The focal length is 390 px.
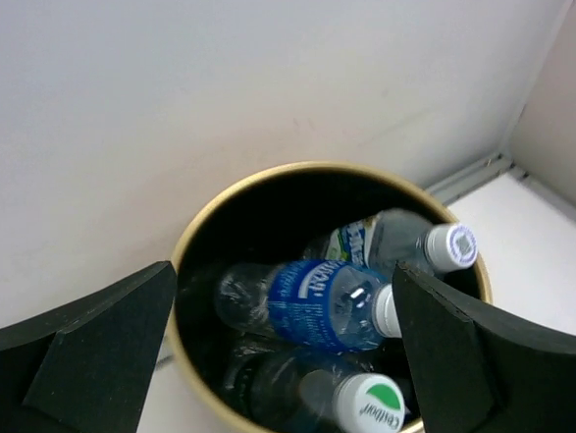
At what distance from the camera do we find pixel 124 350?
10.8 centimetres

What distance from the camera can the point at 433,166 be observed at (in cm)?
66.1

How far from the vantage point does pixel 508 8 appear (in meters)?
0.496

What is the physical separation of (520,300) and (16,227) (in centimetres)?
60.4

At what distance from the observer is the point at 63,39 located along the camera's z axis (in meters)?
0.277

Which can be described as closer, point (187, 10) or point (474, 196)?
point (187, 10)

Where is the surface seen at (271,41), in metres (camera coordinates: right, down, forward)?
(-0.015, -0.162, 0.359)

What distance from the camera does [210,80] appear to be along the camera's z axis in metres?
0.354

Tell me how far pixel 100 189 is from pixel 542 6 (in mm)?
618

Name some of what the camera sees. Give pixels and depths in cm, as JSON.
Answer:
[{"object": "blue label", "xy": [323, 306], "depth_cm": 24.7}, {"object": "white-and-green cap", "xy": [370, 408], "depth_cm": 18.9}, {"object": "plain white cap", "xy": [450, 246], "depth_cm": 24.3}]

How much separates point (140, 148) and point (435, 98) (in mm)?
405

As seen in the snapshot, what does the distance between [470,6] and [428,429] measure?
0.506 meters

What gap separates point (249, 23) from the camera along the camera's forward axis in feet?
1.108

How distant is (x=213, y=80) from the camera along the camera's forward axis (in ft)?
1.163

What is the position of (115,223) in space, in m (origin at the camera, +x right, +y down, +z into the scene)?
(-0.179, 0.007, 0.401)

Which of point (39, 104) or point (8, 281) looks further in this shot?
point (8, 281)

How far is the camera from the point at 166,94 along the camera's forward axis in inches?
13.44

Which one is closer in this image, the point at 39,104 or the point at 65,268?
the point at 39,104
